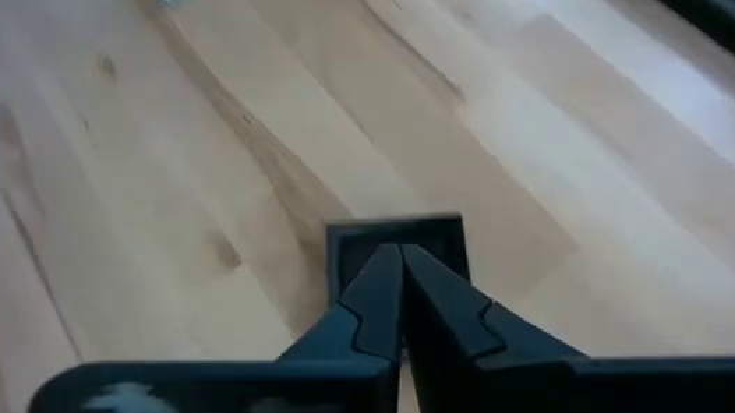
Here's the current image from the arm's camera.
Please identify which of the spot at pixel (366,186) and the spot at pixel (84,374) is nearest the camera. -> the spot at pixel (84,374)
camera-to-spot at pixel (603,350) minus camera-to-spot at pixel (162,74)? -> approx. -6.6 centimeters
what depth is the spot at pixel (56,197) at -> approx. 24.2 centimeters
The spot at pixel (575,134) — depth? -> approx. 23.3 centimeters
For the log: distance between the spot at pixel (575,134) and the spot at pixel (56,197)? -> approx. 27.7 centimeters
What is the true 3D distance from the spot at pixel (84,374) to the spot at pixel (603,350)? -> approx. 21.1 centimeters
